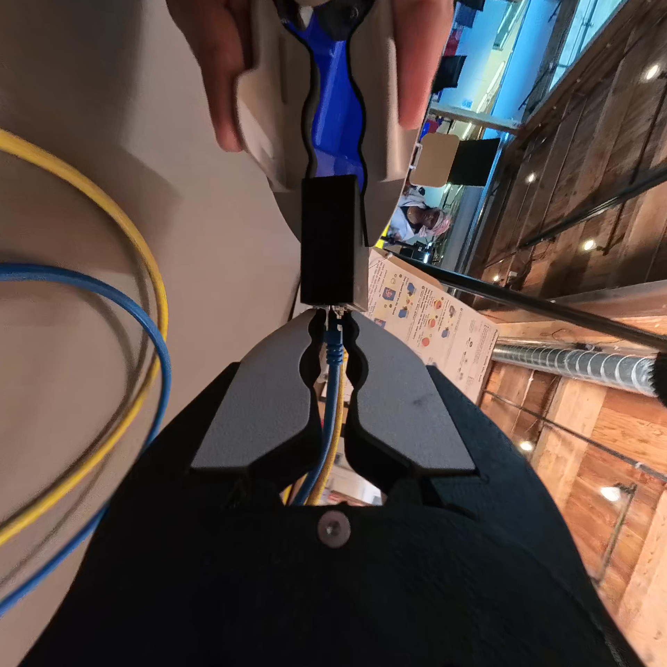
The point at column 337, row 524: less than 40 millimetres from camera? No.
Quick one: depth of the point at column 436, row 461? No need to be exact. Approximately 7 centimetres.
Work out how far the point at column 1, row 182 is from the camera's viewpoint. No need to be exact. Approximately 10 centimetres.
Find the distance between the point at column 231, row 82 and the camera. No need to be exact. Approximately 10 centimetres.
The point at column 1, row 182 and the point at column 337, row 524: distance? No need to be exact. Approximately 15 centimetres.
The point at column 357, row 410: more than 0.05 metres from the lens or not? Yes.
